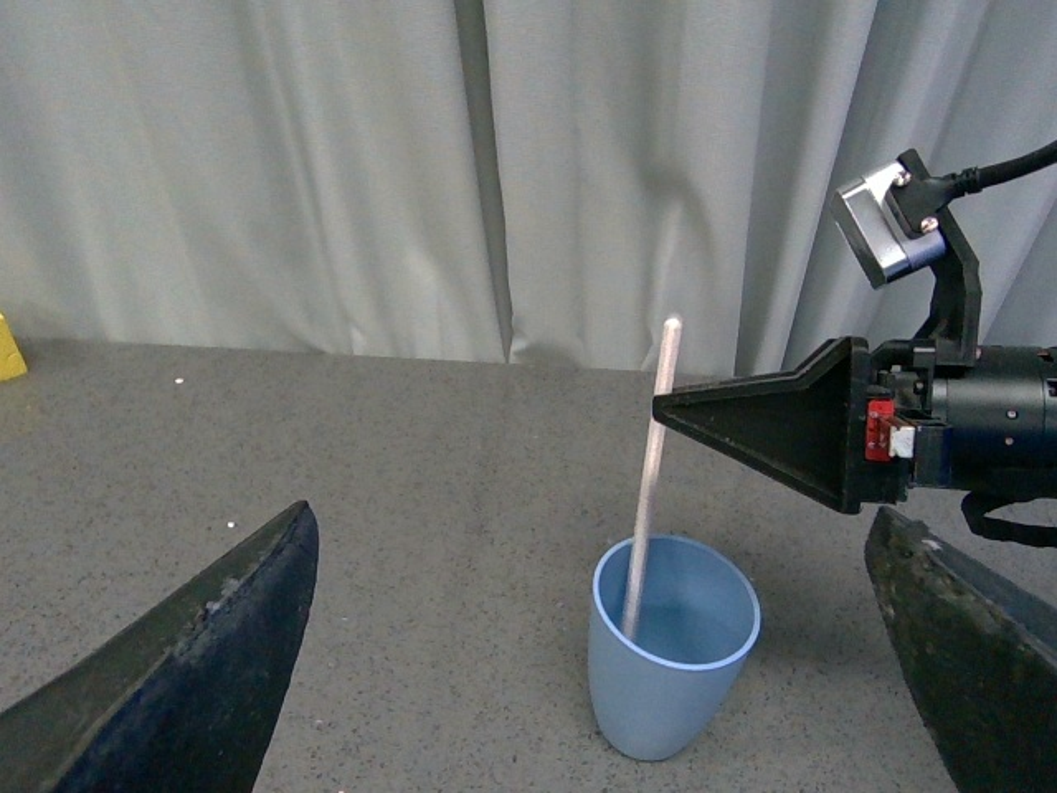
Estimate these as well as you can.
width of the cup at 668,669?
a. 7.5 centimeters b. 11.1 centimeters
a. 7.5 centimeters
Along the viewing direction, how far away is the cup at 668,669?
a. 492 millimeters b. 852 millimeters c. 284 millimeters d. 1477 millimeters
c. 284 millimeters
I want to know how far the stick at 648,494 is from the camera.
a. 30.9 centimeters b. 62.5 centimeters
a. 30.9 centimeters
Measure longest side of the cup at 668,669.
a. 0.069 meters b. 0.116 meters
b. 0.116 meters
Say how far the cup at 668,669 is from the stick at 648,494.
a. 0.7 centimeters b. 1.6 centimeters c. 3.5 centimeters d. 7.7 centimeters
d. 7.7 centimeters
